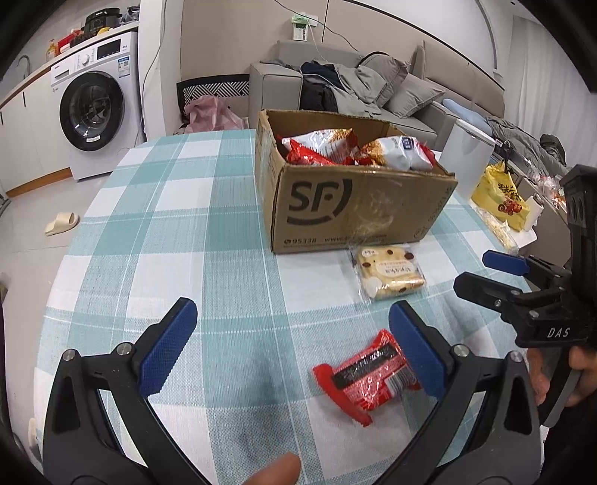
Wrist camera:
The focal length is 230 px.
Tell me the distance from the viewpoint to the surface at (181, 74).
about 125.3 cm
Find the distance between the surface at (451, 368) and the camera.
about 5.4 cm
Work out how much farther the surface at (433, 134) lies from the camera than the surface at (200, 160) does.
about 87.7 cm
